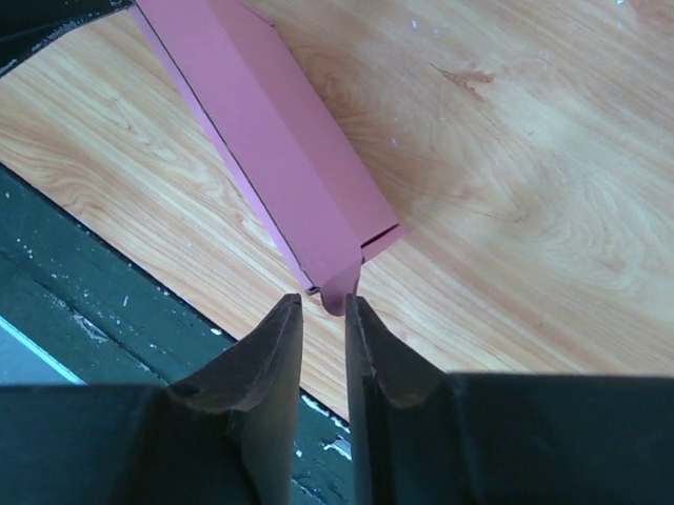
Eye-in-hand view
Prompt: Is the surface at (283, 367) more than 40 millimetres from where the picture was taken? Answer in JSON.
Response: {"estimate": true}

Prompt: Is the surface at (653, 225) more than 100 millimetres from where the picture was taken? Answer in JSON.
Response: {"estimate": true}

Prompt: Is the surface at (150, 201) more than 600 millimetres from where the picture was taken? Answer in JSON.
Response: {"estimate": false}

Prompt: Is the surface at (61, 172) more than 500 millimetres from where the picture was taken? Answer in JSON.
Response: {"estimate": false}

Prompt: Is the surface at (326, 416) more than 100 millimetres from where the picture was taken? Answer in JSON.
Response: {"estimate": true}

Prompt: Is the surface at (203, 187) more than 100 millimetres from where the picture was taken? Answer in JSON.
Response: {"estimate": true}

